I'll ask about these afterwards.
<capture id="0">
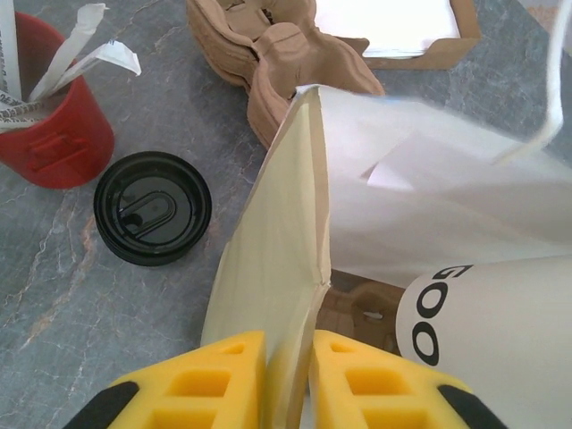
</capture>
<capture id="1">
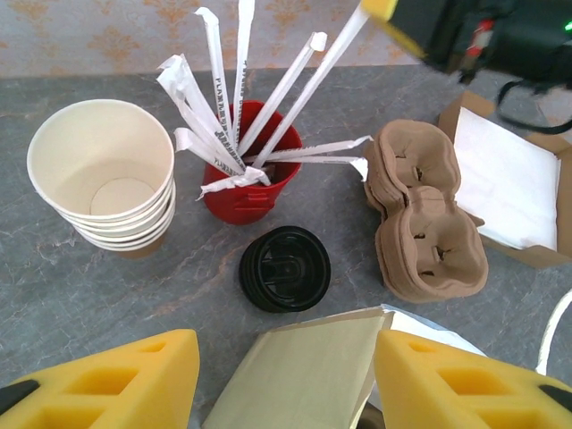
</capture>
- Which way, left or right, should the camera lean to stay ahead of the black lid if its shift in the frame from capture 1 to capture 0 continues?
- left
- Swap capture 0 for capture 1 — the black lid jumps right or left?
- right
